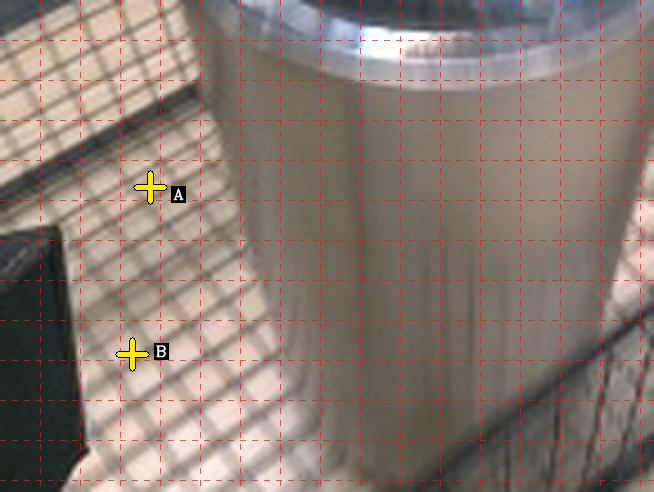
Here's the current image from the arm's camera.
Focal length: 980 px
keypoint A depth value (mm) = 366
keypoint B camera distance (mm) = 326
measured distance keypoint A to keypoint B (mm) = 69
